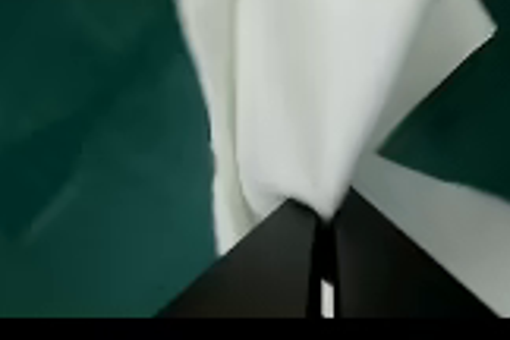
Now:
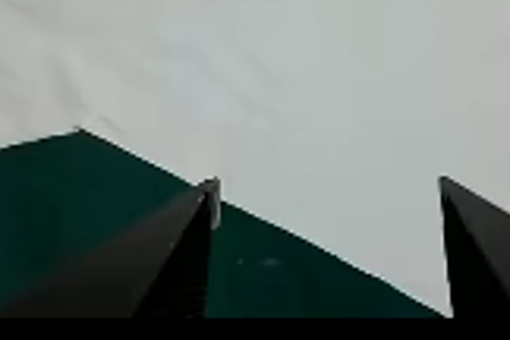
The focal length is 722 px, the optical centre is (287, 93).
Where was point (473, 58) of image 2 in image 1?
out of view
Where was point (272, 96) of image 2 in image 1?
out of view
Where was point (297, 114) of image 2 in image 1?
out of view
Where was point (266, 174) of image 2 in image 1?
out of view
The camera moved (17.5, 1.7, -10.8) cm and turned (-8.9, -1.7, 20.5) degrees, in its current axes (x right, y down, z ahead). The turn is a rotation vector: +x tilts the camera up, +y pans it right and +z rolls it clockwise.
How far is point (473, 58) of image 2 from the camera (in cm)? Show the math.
Match in image 1: out of view, so can't triangulate
Depth by eye ≈ 34.8 cm
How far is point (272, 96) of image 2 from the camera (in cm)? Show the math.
Match in image 1: out of view, so can't triangulate
Depth by eye ≈ 39.2 cm
